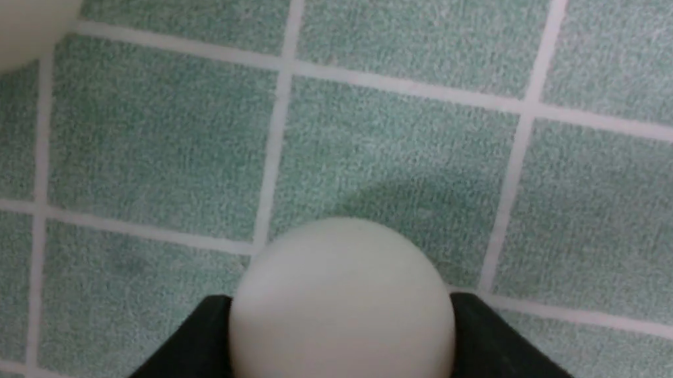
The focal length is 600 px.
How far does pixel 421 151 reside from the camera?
0.119 meters

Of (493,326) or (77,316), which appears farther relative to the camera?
(77,316)

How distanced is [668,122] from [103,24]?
0.110 metres

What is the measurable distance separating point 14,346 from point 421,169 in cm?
10.0

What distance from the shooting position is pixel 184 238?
12.7cm

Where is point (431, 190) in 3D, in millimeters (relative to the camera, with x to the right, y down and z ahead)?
(19, 0, 121)

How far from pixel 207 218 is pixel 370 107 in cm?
4.1

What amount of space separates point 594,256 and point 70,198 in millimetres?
109

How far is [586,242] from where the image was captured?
0.122m

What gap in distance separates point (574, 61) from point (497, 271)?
4.4 cm

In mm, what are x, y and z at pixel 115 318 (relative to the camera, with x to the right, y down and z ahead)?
(-49, 29, 133)

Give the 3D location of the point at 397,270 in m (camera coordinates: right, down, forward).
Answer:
(0.010, 0.014, 0.100)

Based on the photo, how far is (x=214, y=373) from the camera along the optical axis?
9.9 centimetres

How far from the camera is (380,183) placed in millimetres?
121

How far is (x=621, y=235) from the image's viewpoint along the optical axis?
12.1 cm

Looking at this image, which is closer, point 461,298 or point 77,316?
point 461,298

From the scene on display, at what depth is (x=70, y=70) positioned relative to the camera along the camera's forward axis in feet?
0.390

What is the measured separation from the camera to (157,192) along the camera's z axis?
0.408ft

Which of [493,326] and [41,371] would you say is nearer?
[493,326]

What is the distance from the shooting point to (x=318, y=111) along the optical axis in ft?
0.388

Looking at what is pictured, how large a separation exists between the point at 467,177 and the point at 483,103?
0.048 ft
